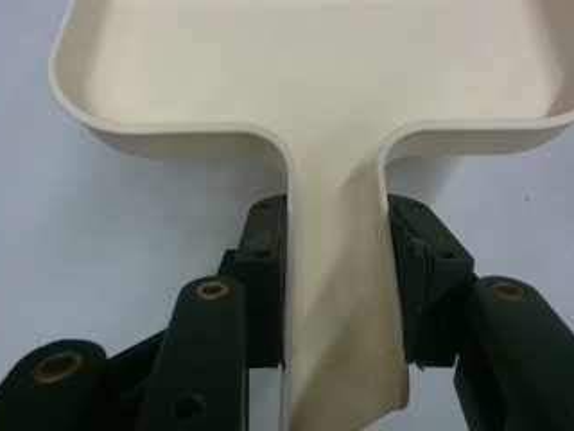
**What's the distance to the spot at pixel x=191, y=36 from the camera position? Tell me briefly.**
The spot at pixel x=191, y=36 is at a depth of 0.130 meters.

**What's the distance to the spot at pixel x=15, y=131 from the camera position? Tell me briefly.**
The spot at pixel x=15, y=131 is at a depth of 0.229 meters.

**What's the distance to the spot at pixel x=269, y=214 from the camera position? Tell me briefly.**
The spot at pixel x=269, y=214 is at a depth of 0.091 meters.

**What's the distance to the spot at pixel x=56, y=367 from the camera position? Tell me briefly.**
The spot at pixel x=56, y=367 is at a depth of 0.056 meters.

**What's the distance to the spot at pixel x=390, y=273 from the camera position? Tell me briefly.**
The spot at pixel x=390, y=273 is at a depth of 0.084 meters.

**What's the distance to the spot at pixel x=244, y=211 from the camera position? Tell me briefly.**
The spot at pixel x=244, y=211 is at a depth of 0.195 meters.

